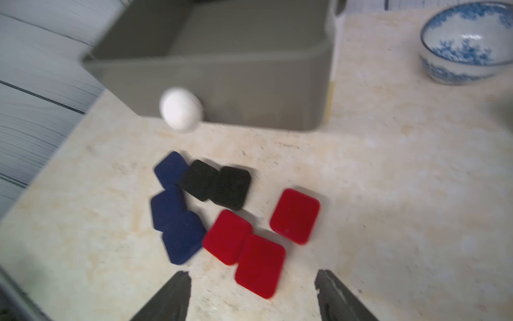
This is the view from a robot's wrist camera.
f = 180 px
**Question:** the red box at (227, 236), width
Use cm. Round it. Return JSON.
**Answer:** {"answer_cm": 5}

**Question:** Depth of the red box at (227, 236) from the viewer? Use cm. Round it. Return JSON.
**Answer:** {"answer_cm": 24}

